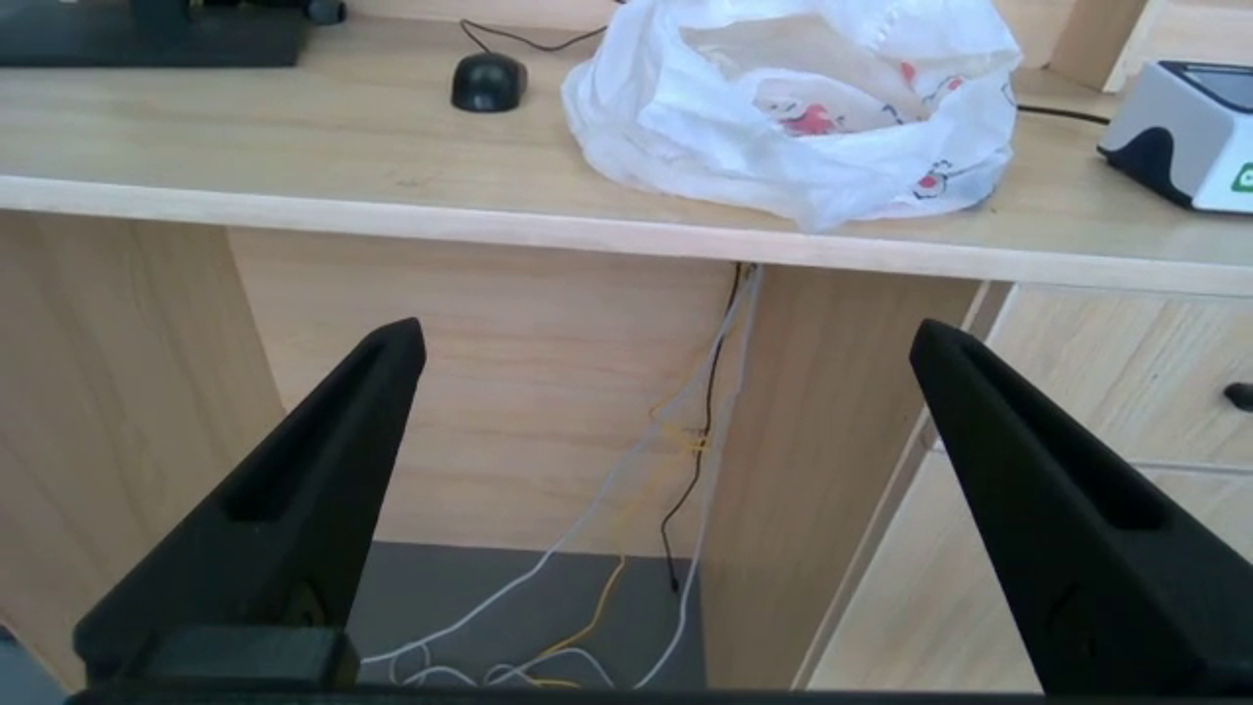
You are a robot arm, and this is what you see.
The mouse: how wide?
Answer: Approx. 5.4 cm
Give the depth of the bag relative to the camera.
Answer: Approx. 49.0 cm
